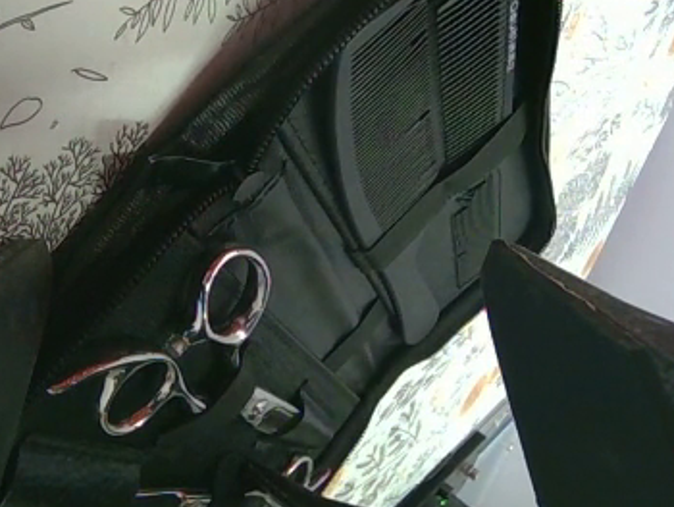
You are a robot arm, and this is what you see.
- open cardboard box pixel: Not in frame.
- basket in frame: 0.
